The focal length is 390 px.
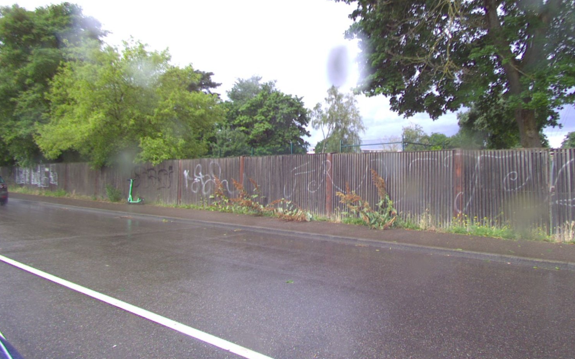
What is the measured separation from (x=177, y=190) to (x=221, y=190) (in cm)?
329

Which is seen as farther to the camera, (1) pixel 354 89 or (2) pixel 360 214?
(1) pixel 354 89

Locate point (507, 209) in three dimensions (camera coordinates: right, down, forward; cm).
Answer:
(519, 70, 884)

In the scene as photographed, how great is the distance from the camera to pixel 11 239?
9.48 metres

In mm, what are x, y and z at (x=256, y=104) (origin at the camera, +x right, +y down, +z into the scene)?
(-5467, -13302, 70114)

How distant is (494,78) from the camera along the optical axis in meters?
16.1

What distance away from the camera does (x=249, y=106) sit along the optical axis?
67.3m

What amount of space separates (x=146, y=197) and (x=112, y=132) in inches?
163

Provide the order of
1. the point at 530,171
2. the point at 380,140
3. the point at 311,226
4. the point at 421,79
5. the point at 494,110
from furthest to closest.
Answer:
the point at 494,110 > the point at 421,79 > the point at 380,140 > the point at 311,226 > the point at 530,171

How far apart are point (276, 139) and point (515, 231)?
58810 millimetres

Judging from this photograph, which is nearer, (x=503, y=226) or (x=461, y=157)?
(x=503, y=226)

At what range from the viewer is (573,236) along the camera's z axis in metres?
7.85

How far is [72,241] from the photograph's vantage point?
9154mm

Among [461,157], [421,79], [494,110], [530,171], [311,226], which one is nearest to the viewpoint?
[530,171]

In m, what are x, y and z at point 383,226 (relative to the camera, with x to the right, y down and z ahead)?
(2.56, 1.21, 10.19)

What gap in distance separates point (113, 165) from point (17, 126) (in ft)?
24.4

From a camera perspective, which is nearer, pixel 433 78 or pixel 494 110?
pixel 433 78

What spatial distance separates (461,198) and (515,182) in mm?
1299

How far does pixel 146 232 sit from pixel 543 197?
1630 cm

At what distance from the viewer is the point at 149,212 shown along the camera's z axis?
52.0ft

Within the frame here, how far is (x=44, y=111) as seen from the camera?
22845 mm

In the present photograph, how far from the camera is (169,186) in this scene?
703 inches

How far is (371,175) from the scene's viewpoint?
11107mm
